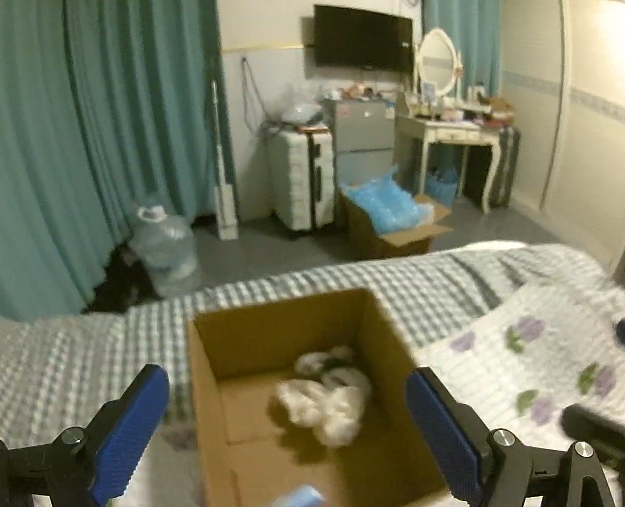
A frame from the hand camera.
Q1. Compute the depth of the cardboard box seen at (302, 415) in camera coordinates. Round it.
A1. about 0.3 metres

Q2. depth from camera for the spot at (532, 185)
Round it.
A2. about 2.2 metres

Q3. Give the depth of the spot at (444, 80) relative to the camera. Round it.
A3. about 2.0 metres

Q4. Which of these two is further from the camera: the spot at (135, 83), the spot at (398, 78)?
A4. the spot at (398, 78)

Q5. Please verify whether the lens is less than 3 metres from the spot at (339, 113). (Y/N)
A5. Y

